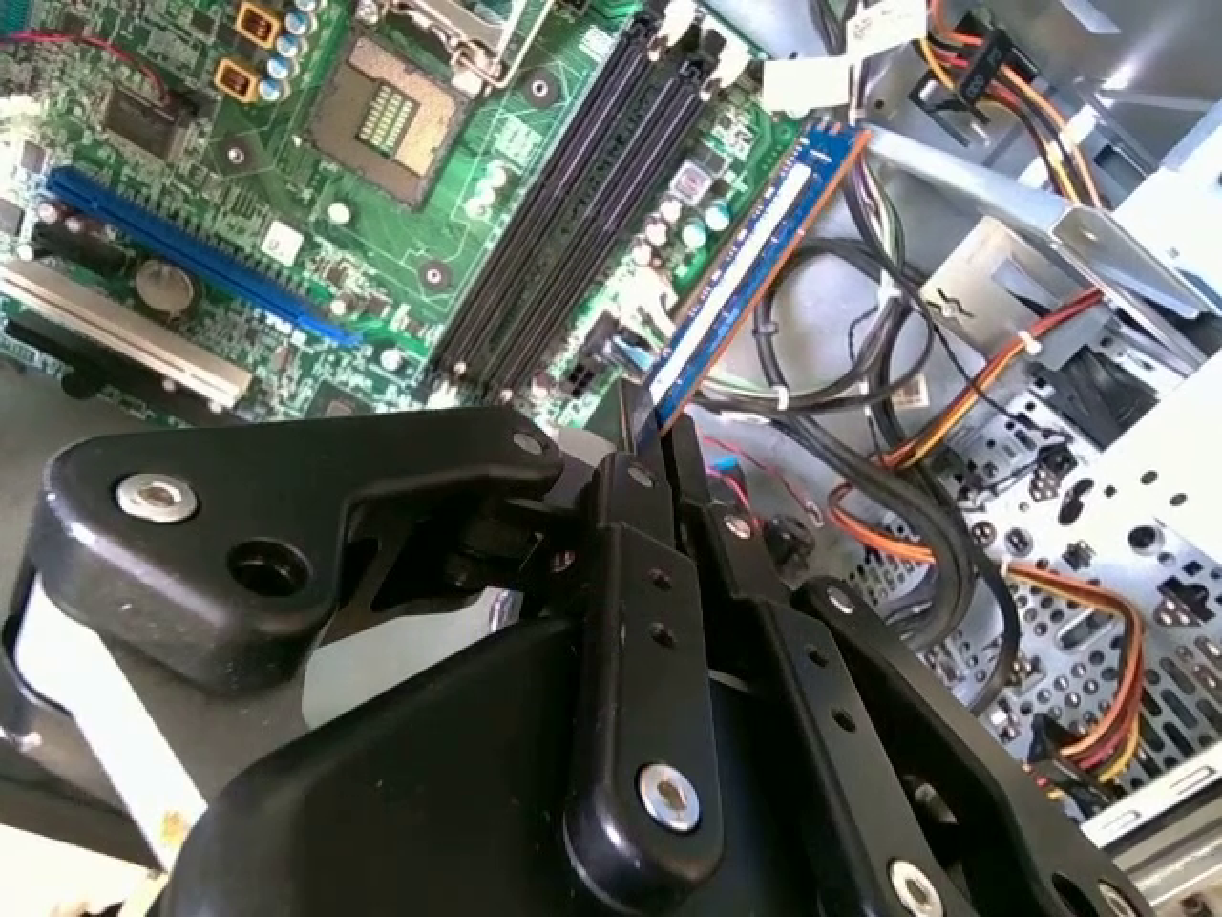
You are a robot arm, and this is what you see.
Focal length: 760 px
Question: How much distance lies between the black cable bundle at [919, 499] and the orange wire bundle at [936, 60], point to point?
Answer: 136 mm

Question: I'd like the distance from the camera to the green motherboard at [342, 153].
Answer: 253 mm

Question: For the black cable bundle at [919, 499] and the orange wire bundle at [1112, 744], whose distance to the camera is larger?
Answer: the black cable bundle

